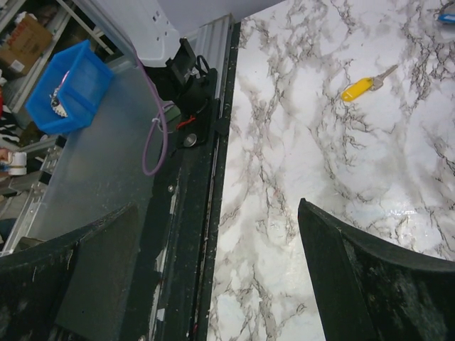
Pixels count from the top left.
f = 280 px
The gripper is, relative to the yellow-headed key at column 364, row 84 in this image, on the left.
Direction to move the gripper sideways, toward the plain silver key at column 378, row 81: right.
